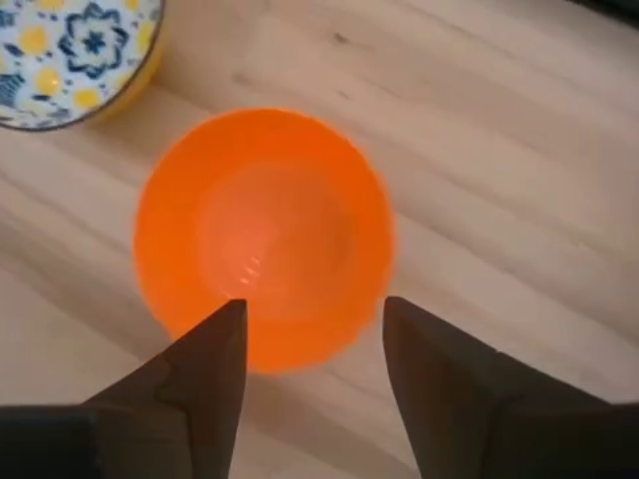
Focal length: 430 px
Prompt: Looking at this photo, what's the depth of the bowl at (264, 233), in inches?
Response: Its depth is about 9in.

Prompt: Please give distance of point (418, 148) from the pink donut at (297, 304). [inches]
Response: The camera can't see the pink donut from here.

